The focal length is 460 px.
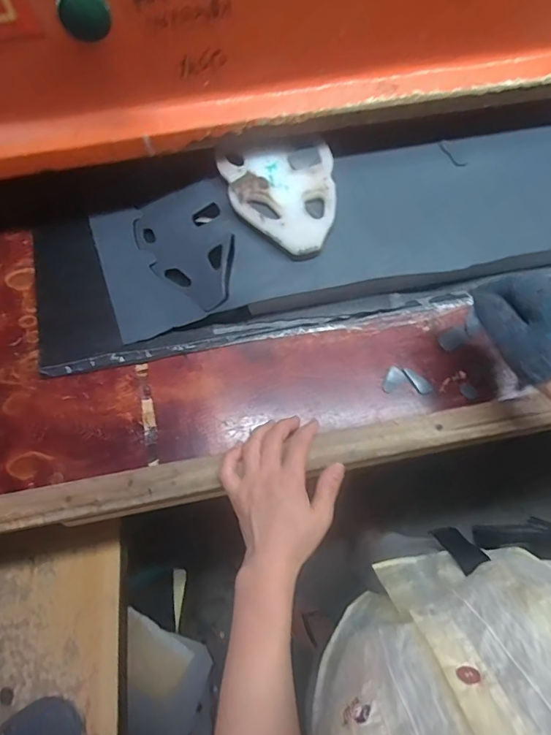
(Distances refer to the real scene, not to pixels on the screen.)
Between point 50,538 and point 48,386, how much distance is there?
0.713ft

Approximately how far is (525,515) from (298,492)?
1.097 metres

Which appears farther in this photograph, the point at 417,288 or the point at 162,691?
the point at 162,691

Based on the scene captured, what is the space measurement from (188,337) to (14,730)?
0.501m

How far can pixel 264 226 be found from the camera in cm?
46.9

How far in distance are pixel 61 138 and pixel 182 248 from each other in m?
0.151

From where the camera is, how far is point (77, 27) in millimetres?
335

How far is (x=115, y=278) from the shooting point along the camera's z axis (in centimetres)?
52.3

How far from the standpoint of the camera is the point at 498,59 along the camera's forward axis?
45.8 cm

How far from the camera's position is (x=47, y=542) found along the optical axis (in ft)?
1.911

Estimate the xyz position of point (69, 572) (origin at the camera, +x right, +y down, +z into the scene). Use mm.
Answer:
(-259, 258, 582)

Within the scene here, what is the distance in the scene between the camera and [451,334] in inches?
20.14

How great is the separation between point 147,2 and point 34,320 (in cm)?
32.5

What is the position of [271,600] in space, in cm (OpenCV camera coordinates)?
(-0.3, 19.1, 38.0)

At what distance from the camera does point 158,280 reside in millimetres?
512

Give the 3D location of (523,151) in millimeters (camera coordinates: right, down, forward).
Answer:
(281, -245, 525)

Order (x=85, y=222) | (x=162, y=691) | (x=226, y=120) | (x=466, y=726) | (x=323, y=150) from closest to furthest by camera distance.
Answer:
(x=466, y=726) → (x=226, y=120) → (x=323, y=150) → (x=85, y=222) → (x=162, y=691)

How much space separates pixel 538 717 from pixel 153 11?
50.5cm

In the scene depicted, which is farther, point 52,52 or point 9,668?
point 9,668

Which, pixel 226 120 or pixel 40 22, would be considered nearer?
pixel 40 22

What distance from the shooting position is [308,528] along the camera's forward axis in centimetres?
40.4

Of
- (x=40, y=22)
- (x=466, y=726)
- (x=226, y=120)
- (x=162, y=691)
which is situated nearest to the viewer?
(x=466, y=726)

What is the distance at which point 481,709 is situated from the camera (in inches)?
8.66
